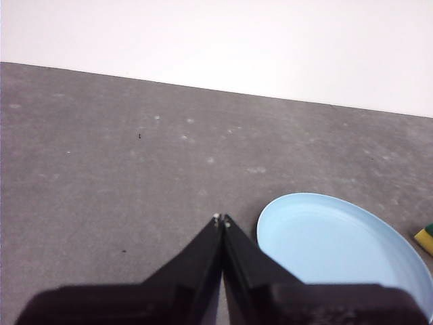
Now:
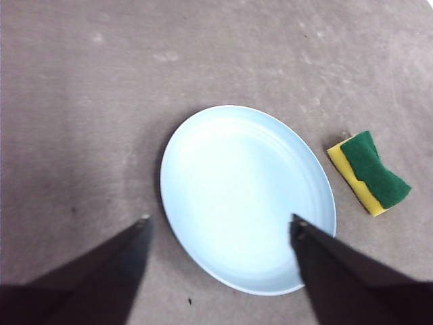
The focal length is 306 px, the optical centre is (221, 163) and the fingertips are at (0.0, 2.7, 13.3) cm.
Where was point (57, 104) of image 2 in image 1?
[185, 193]
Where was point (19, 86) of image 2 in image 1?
[163, 183]
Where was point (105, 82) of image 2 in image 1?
[215, 182]
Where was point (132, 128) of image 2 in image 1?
[234, 209]
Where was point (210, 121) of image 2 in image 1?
[292, 205]
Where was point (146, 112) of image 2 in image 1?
[244, 200]
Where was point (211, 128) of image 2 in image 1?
[294, 210]
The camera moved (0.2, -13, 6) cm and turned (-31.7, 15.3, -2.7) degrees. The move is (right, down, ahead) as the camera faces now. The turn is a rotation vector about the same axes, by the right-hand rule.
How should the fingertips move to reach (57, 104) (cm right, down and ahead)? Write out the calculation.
Same point in image 1: (185, 193)
Lens distortion: small
Corrected for the turn = (185, 193) rotated by (31.7, -15.3, 2.7) degrees = (88, 3)
Disparity in y = 3 - 104 = -101 px
Pixels from centre = 3 - 163 = -160 px
Depth = (focal length × move down - pixels from centre × move ahead) / disparity = (306 × (-13) - (-160) × 6) / (-101) = (-3978 - (-960)) / (-101) = -3018 / (-101) = 29.9 cm
Right of the camera = (x - centre x) × depth / focal length = (57 - 221) × 29.9 / 306 = -16.0 cm
Down from the camera = (y - centre y) × depth / focal length = (104 - 163) × 29.9 / 306 = -5.8 cm
From the fingertips = (right, down, depth) - fingertips = (-16.0, -5.8, 29.9) - (0.0, 2.7, 13.3) = (-16.0, -8.5, 16.6) cm
Would closing now pinch that exact spot? no
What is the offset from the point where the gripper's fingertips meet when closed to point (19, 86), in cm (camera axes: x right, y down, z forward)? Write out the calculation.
Same point in image 1: (163, 183)
Lens distortion: small
Corrected for the turn = (163, 183) rotated by (31.7, -15.3, 2.7) degrees = (57, -14)
Disparity in y = -14 - 86 = -100 px
Pixels from centre = -14 - 163 = -177 px
Depth = (focal length × move down - pixels from centre × move ahead) / disparity = (306 × (-13) - (-177) × 6) / (-100) = (-3978 - (-1062)) / (-100) = -2916 / (-100) = 29.2 cm
Right of the camera ≈ -19.1 cm
Down from the camera ≈ -7.3 cm
From the fingertips = (right, down, depth) - fingertips = (-19.1, -7.3, 29.2) - (0.0, 2.7, 13.3) = (-19.1, -10.0, 15.9) cm
Would closing now pinch that exact spot? no
